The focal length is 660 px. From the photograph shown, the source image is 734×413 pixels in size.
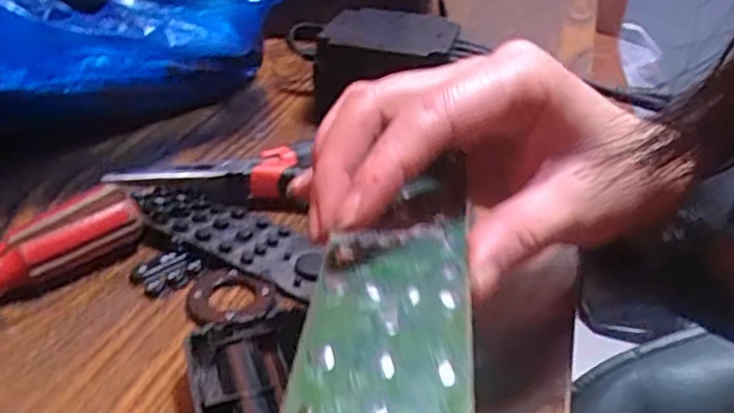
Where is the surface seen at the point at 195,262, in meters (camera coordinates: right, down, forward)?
(-0.070, 0.023, 0.270)

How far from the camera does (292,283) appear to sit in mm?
264

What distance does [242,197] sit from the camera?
312 millimetres

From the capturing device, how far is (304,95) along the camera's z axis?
423mm

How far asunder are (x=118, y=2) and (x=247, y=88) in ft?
0.395

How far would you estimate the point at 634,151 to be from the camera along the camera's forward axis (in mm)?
197

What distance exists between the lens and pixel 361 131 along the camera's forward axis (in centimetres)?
19.2

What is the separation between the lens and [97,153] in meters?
0.343

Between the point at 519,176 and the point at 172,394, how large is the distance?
133mm

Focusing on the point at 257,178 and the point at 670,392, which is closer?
the point at 257,178

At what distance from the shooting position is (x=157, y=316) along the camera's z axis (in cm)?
24.8

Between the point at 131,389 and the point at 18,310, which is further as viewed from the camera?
the point at 18,310

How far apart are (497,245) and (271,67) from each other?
0.299 meters

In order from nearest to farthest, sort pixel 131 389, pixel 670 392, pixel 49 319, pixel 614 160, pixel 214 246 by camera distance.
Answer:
1. pixel 614 160
2. pixel 131 389
3. pixel 49 319
4. pixel 214 246
5. pixel 670 392

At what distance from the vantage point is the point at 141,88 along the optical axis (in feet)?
1.175

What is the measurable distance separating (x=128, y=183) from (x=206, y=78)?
11.0 centimetres

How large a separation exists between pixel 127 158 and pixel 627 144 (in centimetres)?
25.9

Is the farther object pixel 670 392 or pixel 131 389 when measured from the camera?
pixel 670 392

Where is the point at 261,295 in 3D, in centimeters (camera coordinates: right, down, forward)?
(-4.1, 3.5, 25.7)

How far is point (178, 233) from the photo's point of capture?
0.276m

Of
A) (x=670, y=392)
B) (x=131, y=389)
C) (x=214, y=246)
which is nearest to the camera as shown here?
(x=131, y=389)

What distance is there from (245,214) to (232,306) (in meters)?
0.057

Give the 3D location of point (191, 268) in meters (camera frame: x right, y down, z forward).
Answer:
(-0.071, 0.025, 0.269)
